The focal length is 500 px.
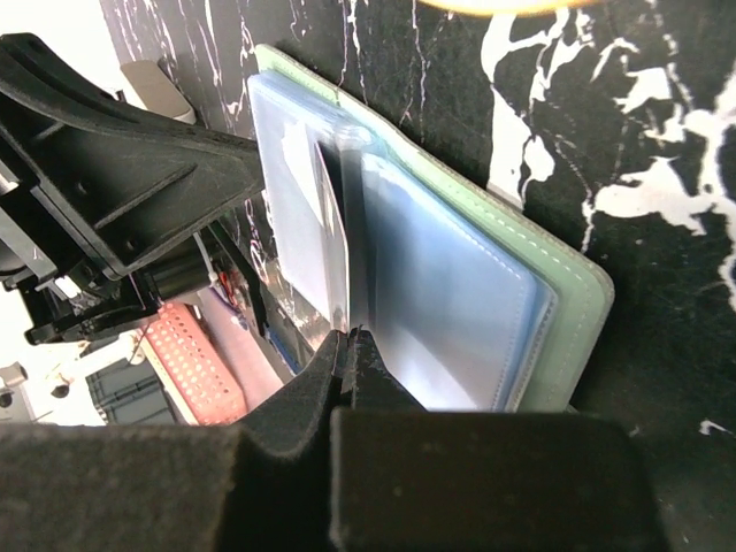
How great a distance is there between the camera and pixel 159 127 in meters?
0.209

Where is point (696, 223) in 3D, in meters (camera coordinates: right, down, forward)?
(0.051, -0.008, 0.076)

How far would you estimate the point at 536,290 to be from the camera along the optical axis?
103mm

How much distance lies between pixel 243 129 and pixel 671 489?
0.234 m

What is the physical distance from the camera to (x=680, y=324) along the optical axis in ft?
0.279

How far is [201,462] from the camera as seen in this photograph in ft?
0.105

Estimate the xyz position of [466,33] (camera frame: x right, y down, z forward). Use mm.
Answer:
(20, -50, 102)

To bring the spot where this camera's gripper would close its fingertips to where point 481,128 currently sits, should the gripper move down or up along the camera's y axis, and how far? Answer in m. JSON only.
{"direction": "up", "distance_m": 0.051}

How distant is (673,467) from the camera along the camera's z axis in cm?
9.7

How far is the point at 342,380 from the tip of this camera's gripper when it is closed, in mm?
49

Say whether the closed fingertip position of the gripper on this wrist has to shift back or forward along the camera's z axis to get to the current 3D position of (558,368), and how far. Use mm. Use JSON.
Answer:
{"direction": "back", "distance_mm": 40}

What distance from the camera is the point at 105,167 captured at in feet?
0.680

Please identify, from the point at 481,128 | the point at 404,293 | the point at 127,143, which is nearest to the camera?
the point at 481,128

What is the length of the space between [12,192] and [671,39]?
22.0cm

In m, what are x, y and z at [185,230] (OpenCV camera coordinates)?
(-0.080, -0.020, 0.221)

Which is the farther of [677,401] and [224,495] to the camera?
[677,401]

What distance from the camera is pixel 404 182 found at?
0.429 ft

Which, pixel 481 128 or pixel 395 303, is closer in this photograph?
pixel 481 128

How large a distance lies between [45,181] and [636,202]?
0.676 feet

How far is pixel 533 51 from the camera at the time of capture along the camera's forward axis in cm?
9.0

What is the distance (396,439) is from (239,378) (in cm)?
76.1

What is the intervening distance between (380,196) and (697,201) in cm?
8.3

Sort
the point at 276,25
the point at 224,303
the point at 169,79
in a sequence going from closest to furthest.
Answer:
the point at 276,25 < the point at 169,79 < the point at 224,303

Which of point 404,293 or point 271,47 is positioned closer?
point 404,293

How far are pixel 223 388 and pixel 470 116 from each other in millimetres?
753

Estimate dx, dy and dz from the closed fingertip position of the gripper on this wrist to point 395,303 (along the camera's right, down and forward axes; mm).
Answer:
(14, -11, 10)

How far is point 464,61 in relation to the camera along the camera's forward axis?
10.6 centimetres
